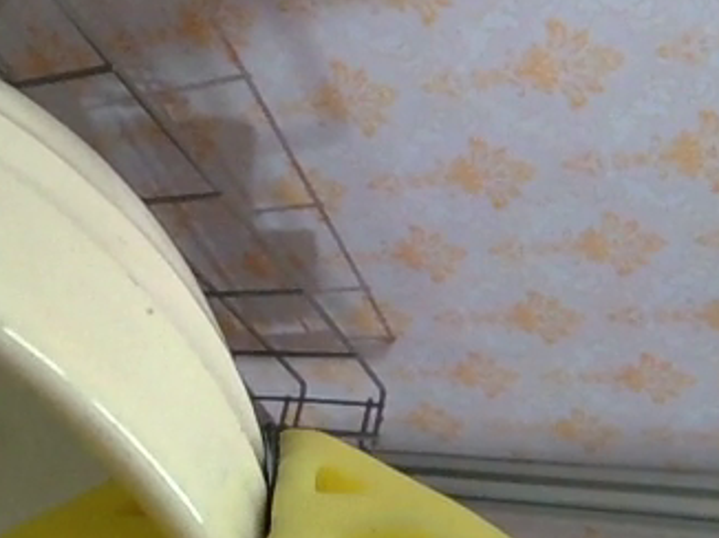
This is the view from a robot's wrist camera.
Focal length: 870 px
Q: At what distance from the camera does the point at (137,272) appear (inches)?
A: Roughly 3.1 inches.
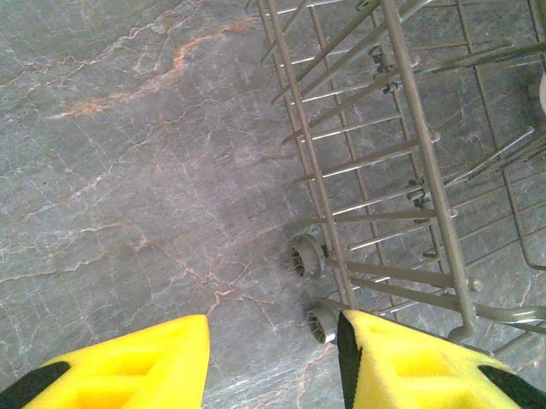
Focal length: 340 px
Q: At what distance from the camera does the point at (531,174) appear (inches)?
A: Roughly 15.3 inches.
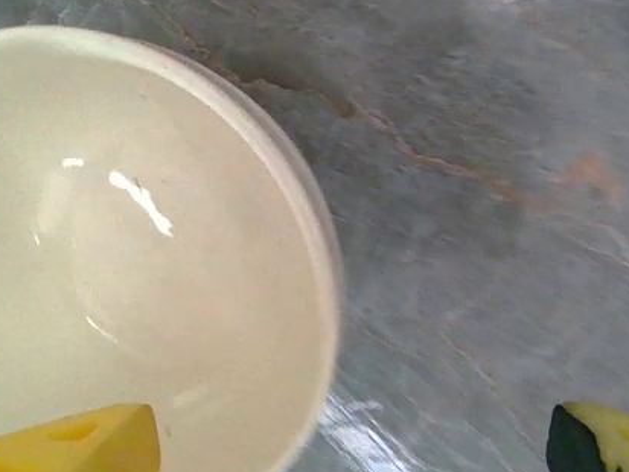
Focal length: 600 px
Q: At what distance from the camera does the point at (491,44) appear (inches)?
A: Roughly 6.3 inches.
